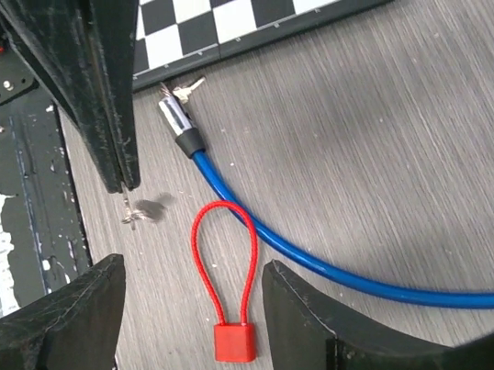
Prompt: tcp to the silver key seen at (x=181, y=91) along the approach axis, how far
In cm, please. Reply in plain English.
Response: 26.8 cm along the approach axis.

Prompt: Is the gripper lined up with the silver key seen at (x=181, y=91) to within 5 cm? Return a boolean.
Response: false

